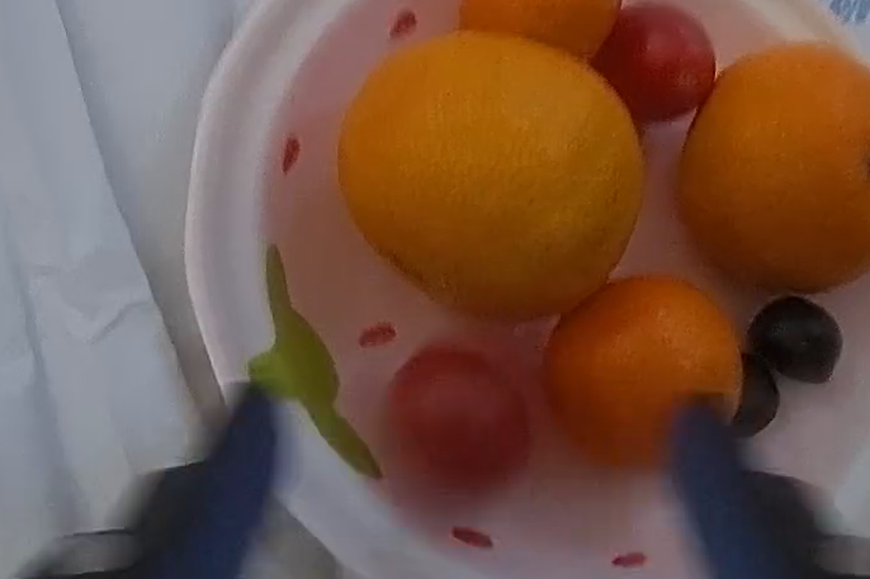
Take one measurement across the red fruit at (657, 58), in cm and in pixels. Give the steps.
Real size ≈ 3.0 cm
Edges: (622, 10), (694, 108)
Apparent size = √((694 − 622)² + (108 − 10)²) = 122 px
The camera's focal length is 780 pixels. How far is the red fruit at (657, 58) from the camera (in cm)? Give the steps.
Distance = focal length × real size ÷ apparent size = 780 × 3.0 ÷ 122 = 19.2 cm
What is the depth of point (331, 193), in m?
0.17
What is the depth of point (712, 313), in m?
0.15
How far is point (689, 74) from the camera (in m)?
0.18
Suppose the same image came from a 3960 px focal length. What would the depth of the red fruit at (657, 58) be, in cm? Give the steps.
Distance = focal length × real size ÷ apparent size = 3960 × 3.0 ÷ 122 = 97.4 cm
